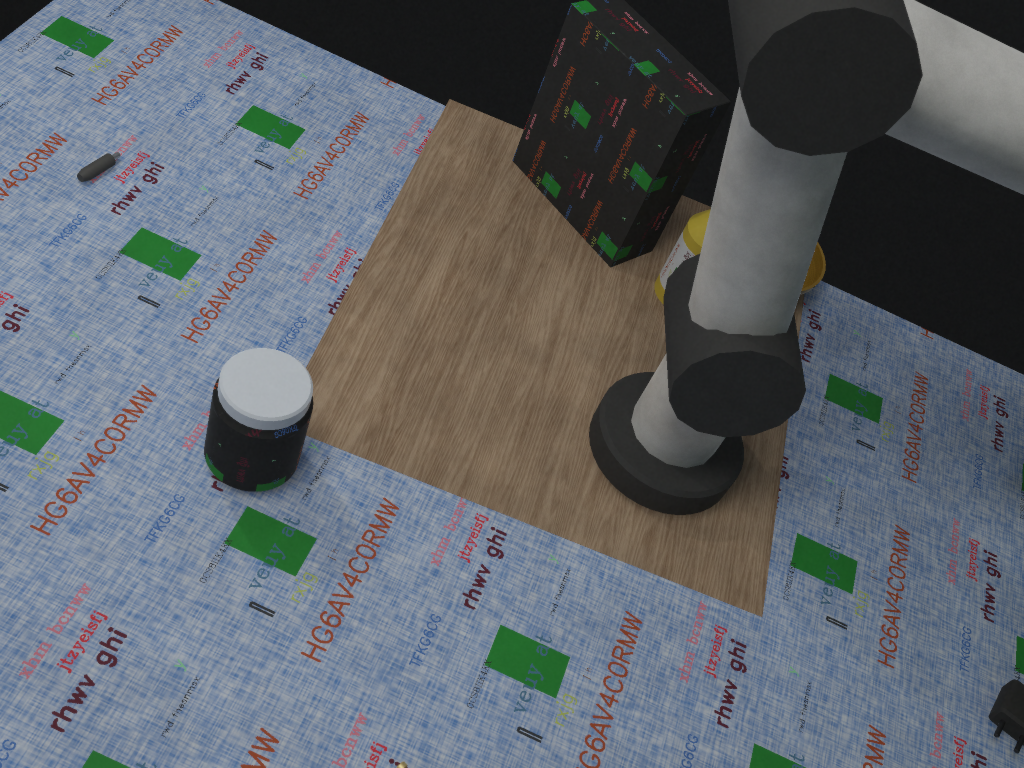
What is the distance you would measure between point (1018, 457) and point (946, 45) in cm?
61.5

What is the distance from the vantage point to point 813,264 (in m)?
1.271

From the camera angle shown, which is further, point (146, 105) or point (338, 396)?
point (146, 105)

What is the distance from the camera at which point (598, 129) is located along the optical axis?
1.158 meters

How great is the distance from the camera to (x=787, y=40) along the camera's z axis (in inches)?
26.92

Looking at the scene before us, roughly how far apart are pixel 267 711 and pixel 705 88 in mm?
670

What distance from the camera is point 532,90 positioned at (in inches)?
95.15

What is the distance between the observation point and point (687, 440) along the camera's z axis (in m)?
0.997

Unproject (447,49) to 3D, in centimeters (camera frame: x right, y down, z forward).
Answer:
(-13.1, -68.0, 242.1)

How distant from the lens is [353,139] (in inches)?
48.19

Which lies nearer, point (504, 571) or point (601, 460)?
point (504, 571)

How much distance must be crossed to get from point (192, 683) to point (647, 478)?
1.323 ft

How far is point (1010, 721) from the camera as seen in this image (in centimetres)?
97.9

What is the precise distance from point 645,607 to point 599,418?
6.71 inches

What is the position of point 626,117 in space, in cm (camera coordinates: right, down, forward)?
(10.8, -25.1, 112.4)

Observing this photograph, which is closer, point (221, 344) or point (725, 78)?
point (221, 344)

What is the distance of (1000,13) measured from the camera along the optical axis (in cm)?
326.1
